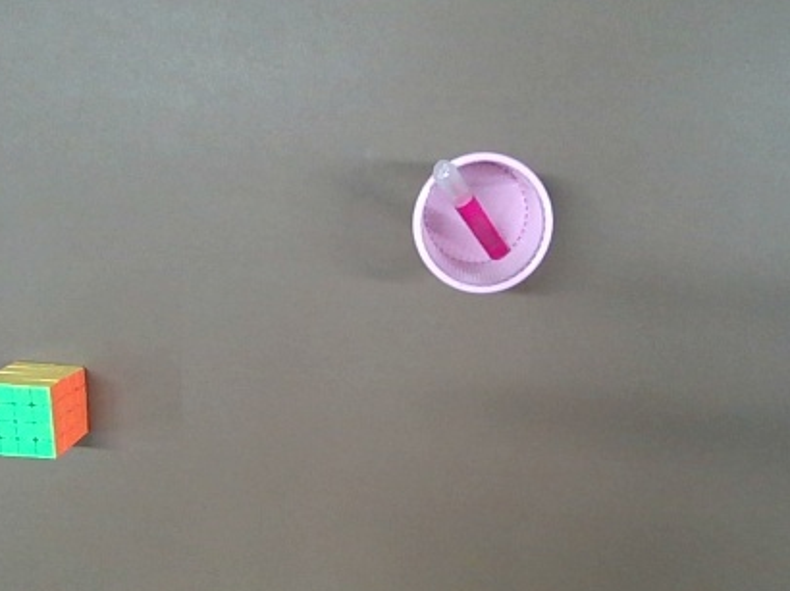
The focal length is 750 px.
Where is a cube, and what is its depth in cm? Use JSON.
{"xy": [33, 401], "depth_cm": 56.8}
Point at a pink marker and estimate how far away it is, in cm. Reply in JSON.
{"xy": [449, 179], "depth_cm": 45.9}
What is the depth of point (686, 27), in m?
0.532
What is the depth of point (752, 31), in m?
0.531
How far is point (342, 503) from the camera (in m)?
0.649
